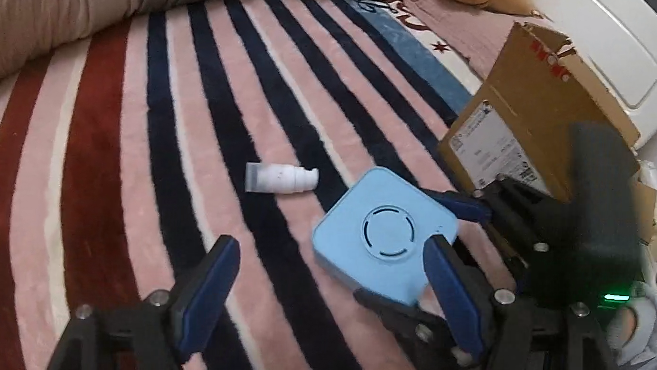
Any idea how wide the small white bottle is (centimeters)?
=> 2.6
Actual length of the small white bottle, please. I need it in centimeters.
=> 6.3
